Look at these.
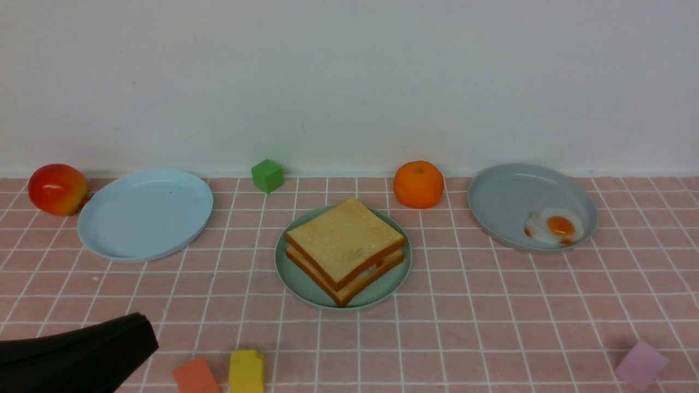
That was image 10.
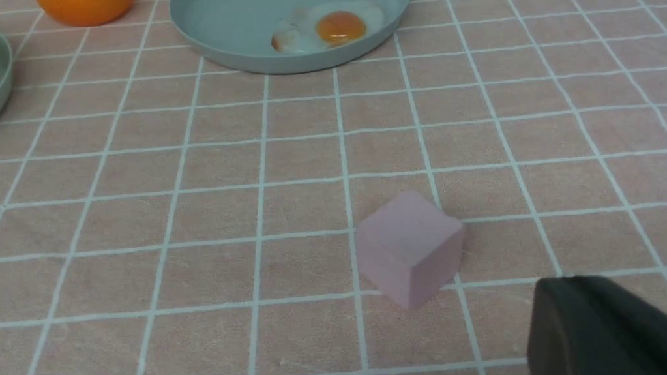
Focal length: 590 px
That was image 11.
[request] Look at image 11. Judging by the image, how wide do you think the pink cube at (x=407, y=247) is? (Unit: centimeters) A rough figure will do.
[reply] about 5 cm
